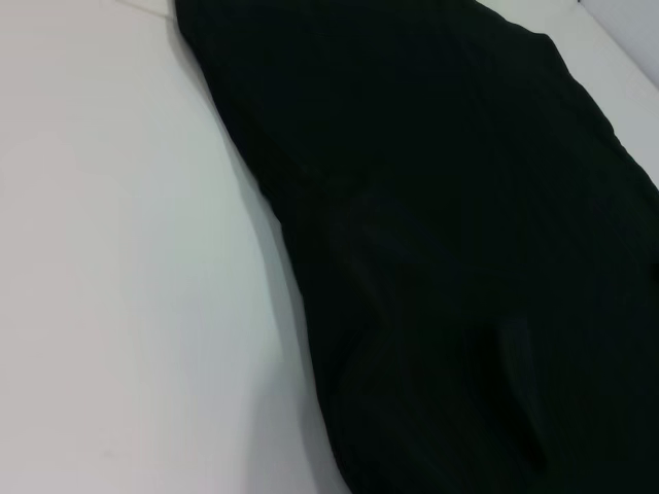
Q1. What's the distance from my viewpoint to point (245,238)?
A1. Depth: 28.1 centimeters.

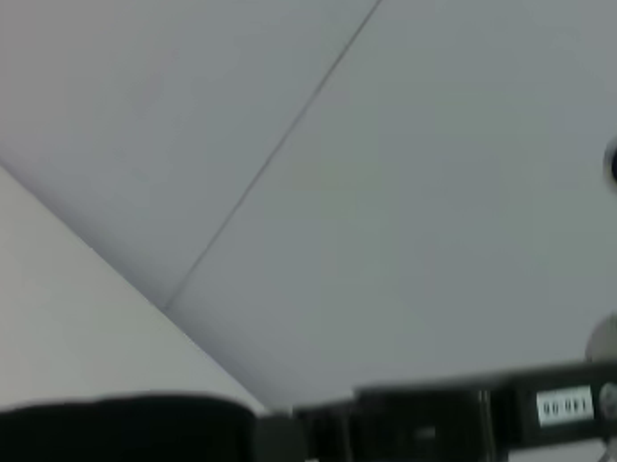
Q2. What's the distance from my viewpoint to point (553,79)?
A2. Depth: 89.4 centimeters.

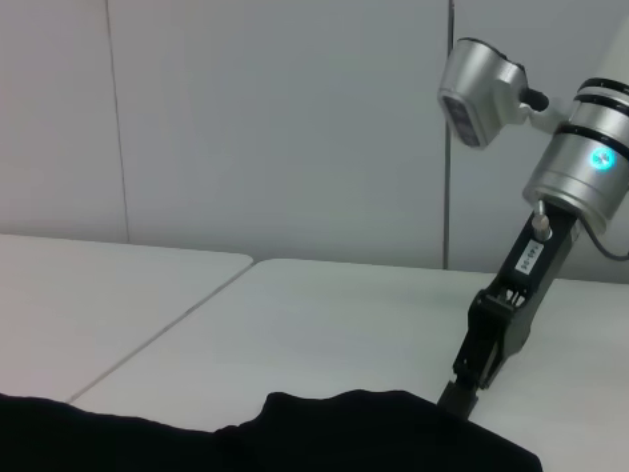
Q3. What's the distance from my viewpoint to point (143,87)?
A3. Depth: 92.8 centimeters.

